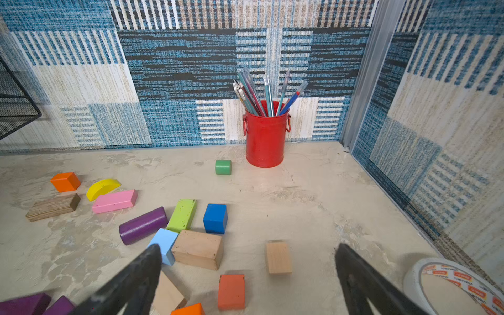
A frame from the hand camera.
1. In this picture, how far from the camera is the tape roll at pixel x=450, y=286, in centimeters? Reply in plain English.
Along the camera's viewing axis, the tape roll at pixel x=450, y=286 is 21.7 cm out.
2. Project the fingertip-to-cylinder at pixel x=142, y=225 vector onto the approach axis: how long is it, in centimeters? Reply in plain English.
The approach-axis offset between the TCP and the cylinder at pixel x=142, y=225 is 12.6 cm.
3. gripper cam: up or down to line up with the tape roll at pixel x=450, y=286? Reply in plain English.
Seen from the hand camera, aiming at the tape roll at pixel x=450, y=286 calls for a shift down.
4. Is it a move to the right to line the TCP up with the tape roll at pixel x=450, y=286?
yes
5. For alignment with the cylinder at pixel x=142, y=225, would you move the gripper left or right? Reply in plain English.
Horizontally, the cylinder at pixel x=142, y=225 is offset from the gripper to the left.
